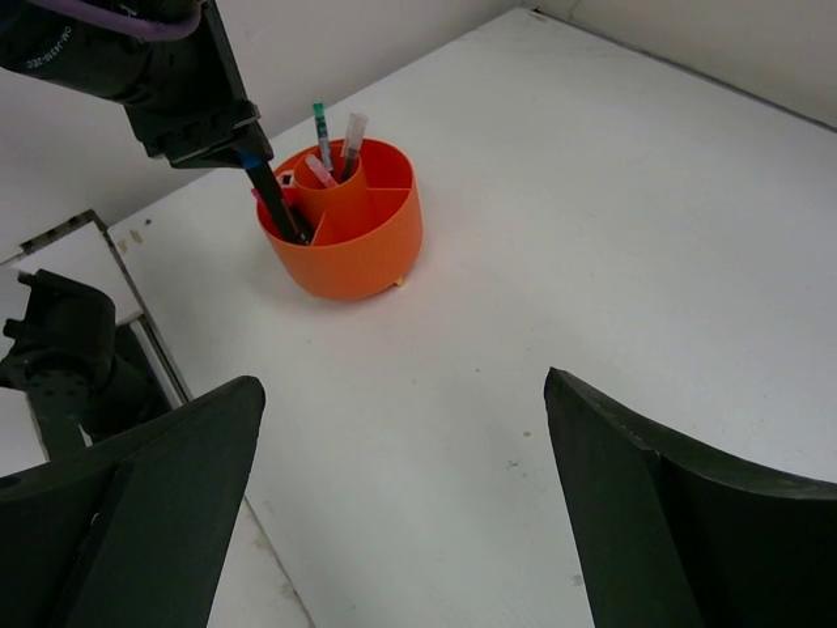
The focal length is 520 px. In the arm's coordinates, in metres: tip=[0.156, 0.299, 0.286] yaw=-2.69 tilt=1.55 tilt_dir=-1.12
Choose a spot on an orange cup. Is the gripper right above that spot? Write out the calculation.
Orange cup: at (364, 247)
Where the gripper would land: (471, 583)
Offset right in the image ≈ -0.067 m
Offset up in the image ≈ 0.242 m
Image right, in the arm's axes = (cos(yaw), sin(yaw)) = (cos(-2.69), sin(-2.69)) = (-0.900, -0.436)
Image up, in the arm's axes = (-sin(yaw), cos(yaw)) = (0.436, -0.900)
Move = offset right × image right + offset up × image up = -0.067 × (-0.900, -0.436) + 0.242 × (0.436, -0.900) = (0.166, -0.189) m
Target = tip + move = (0.156, 0.299) + (0.166, -0.189) = (0.322, 0.110) m
Length of the move = √(0.166² + (-0.189)²) = 0.252 m
Lined up (within 0.02 m)? 0.252 ≥ 0.02, so no
